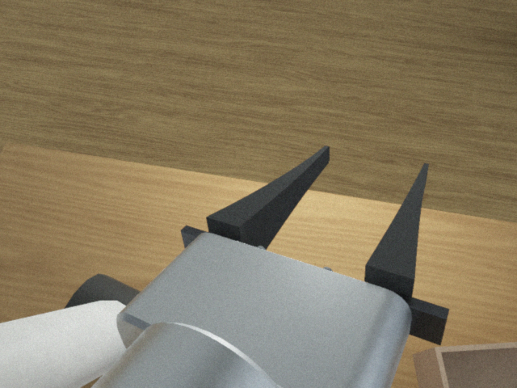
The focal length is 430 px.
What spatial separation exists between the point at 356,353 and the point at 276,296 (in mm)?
39

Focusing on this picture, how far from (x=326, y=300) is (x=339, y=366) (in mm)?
30

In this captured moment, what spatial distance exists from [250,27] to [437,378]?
1562 millimetres

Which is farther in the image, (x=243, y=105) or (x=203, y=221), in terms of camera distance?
(x=243, y=105)

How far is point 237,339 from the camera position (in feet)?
0.521

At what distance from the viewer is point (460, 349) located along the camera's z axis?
0.453m

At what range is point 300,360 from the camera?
5.87 inches

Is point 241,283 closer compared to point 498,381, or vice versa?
point 241,283

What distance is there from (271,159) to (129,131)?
51.1cm

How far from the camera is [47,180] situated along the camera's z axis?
2.063 feet

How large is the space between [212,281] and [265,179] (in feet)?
4.081

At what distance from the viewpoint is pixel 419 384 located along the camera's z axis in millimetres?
503

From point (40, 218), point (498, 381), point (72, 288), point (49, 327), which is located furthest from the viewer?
point (40, 218)

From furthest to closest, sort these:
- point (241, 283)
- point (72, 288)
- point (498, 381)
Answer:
point (72, 288) → point (498, 381) → point (241, 283)

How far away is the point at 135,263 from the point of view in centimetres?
57.3

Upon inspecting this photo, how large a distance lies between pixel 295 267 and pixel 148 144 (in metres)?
1.375

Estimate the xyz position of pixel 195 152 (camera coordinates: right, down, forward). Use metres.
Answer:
(-0.215, -0.143, 1.473)

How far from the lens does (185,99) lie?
5.163 feet

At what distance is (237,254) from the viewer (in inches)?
7.81

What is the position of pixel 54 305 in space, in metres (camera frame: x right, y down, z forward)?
(-0.261, 0.143, 0.549)

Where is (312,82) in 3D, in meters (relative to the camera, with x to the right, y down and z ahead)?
(0.201, -0.419, 1.606)

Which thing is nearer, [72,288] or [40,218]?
[72,288]

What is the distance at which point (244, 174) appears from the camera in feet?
4.708
